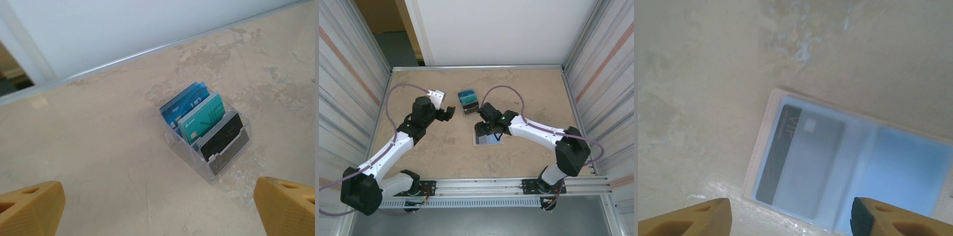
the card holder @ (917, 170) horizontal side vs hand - Right
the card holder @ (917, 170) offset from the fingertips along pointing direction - 3 inches
